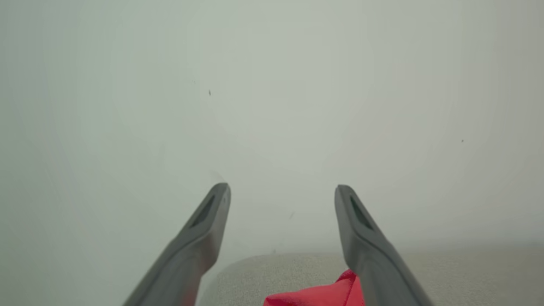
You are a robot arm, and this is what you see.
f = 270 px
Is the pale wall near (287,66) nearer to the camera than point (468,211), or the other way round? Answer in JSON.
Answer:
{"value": "pale wall near (287,66)"}
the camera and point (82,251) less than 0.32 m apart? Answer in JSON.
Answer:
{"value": false}
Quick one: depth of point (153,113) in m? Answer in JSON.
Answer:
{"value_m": 0.509}
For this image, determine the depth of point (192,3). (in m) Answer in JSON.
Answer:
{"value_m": 0.470}
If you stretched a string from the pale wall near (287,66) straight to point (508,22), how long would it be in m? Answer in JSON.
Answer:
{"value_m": 0.440}
